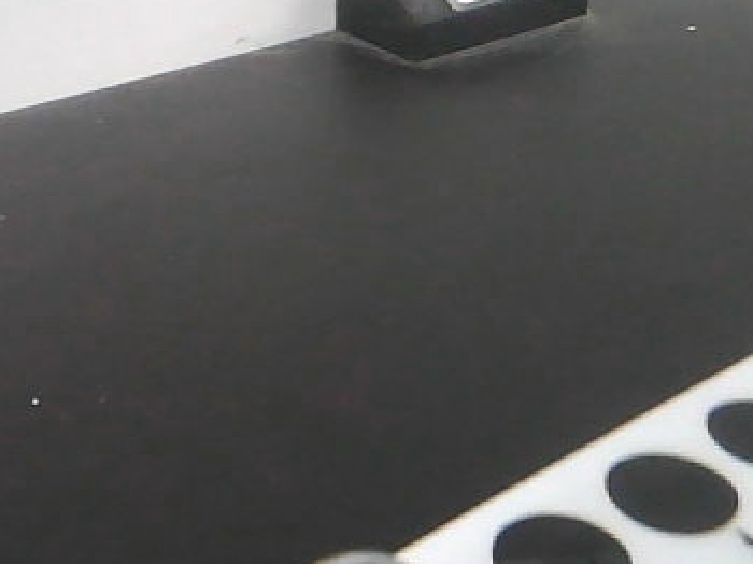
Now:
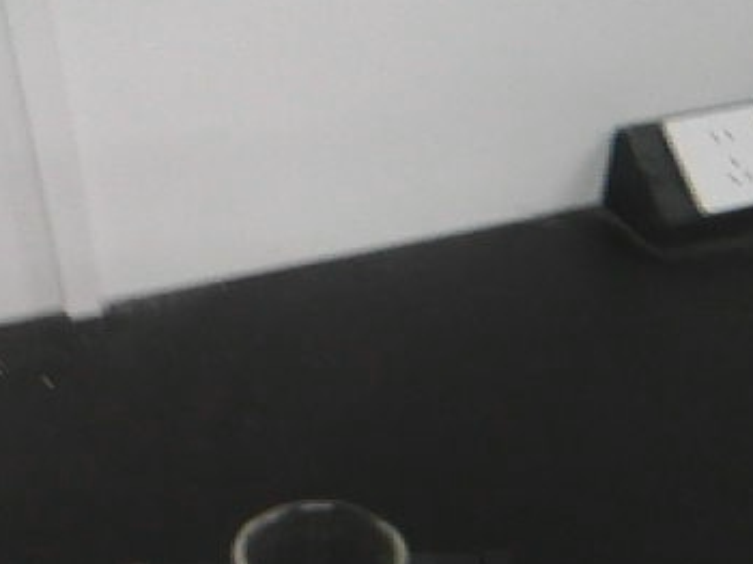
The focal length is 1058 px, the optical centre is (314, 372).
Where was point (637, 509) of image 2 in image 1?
[452, 313]
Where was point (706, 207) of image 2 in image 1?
[459, 0]
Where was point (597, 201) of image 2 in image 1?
[331, 24]
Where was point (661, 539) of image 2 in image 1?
[492, 340]
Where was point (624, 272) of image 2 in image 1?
[378, 84]
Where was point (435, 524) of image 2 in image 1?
[170, 378]
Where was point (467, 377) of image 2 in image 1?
[196, 210]
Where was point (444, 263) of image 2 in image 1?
[149, 103]
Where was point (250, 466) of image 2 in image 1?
out of view
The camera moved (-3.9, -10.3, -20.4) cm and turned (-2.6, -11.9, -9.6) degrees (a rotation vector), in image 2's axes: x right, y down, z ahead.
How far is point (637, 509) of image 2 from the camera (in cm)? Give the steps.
Same point in image 1: (452, 313)
Lens distortion: small
Without the rotation = (452, 313) rotated by (2.6, 11.9, 9.6) degrees = (698, 305)
Parallax in y = 305 - 509 = -204 px
Pixels from centre = 305 - 372 = -67 px
Depth = (focal length × move down - pixels from centre × move ahead) / parallax = (1058 × (-10.3) - (-67) × (-20.4)) / (-204) = (-10897.4 - 1366.8) / (-204) = -12264.2 / (-204) = 60.1 cm
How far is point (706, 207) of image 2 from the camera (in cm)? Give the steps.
Same point in image 1: (459, 0)
Lens distortion: small
Without the rotation = (459, 0) rotated by (2.6, 11.9, 9.6) degrees = (767, -28)
Parallax in y = -28 - 207 = -235 px
Pixels from centre = -28 - 372 = -400 px
Depth = (focal length × move down - pixels from centre × move ahead) / parallax = (1058 × (-10.3) - (-400) × (-20.4)) / (-235) = (-10897.4 - 8160) / (-235) = -19057.4 / (-235) = 81.1 cm
